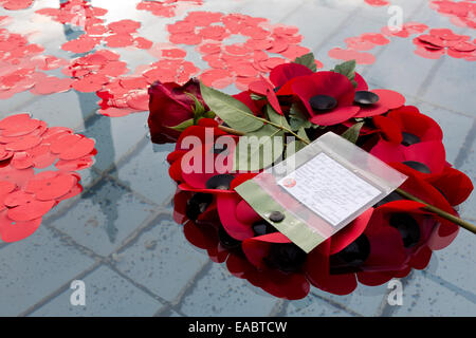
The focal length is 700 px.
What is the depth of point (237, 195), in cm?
91.8
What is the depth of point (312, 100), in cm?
102.3
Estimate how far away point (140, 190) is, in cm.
102.9
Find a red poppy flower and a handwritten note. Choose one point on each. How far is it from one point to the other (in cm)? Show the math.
Red poppy flower: at (414, 155), depth: about 97.5 cm
Handwritten note: at (329, 189), depth: about 92.6 cm
Offset in the image plane: about 13.2 cm
Depth offset = 97.5 - 92.6 = 4.9 cm
Total distance = sqrt(offset in the image plane^2 + depth offset^2) = sqrt(13.2^2 + 4.9^2) = 14.1 cm
